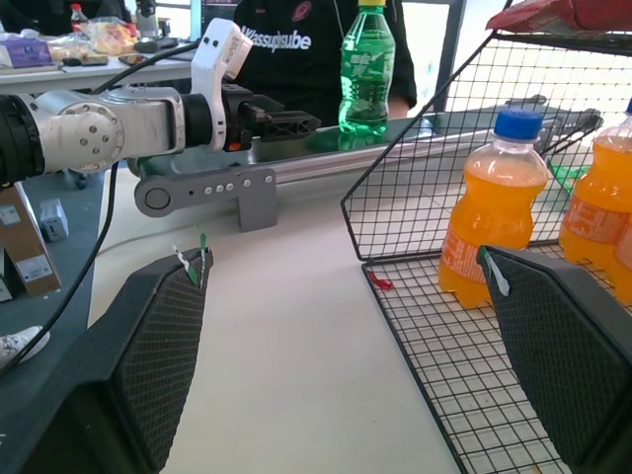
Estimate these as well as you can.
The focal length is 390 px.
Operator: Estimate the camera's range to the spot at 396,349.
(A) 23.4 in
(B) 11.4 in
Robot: (B)
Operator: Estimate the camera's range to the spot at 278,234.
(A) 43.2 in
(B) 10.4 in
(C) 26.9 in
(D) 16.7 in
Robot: (D)
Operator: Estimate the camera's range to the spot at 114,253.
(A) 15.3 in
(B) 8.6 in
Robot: (A)
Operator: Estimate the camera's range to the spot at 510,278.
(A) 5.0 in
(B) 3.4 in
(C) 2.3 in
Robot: (B)
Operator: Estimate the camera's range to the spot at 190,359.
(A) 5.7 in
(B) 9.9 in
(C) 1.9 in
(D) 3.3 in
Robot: (D)
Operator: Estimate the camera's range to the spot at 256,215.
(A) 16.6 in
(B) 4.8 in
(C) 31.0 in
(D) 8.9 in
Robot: (A)
